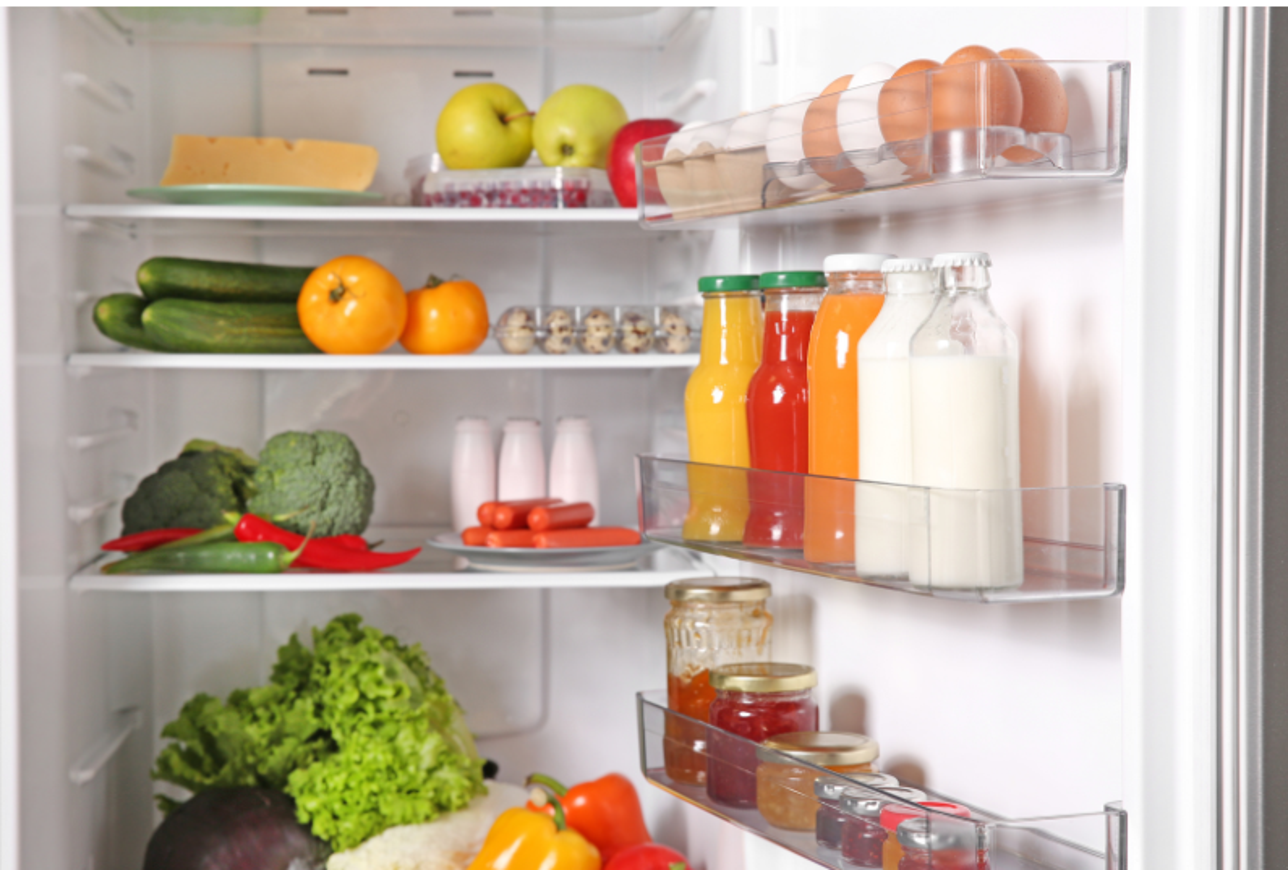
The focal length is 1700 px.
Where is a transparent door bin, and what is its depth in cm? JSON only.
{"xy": [898, 138], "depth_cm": 106.9}
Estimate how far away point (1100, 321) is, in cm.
104.4
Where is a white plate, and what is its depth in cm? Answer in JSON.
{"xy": [543, 556], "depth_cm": 157.7}
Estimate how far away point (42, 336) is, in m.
1.435
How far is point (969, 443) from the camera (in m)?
1.039
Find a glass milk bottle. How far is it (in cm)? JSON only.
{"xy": [964, 438], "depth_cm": 103.9}
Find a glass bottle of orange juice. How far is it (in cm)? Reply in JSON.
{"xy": [838, 400], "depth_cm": 112.7}
